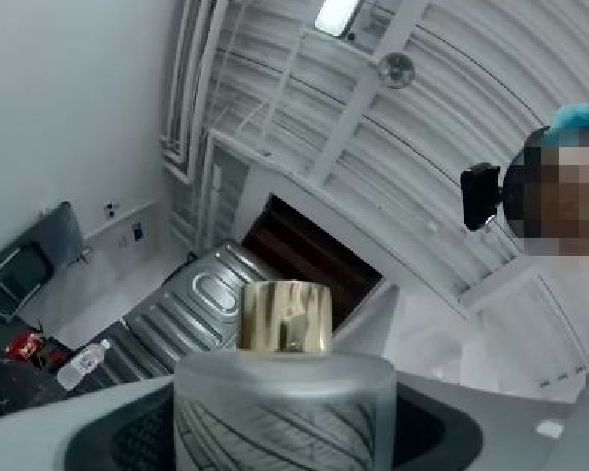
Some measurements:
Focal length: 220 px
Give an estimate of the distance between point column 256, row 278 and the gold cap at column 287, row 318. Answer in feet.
about 4 feet
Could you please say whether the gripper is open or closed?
The gripper appears to be open, with the bottle between its dark pads.
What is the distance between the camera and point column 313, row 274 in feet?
about 7 feet
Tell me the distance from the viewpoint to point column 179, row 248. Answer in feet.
about 11 feet
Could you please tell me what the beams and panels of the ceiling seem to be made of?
White-painted metal
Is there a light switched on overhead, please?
Yes, there is.
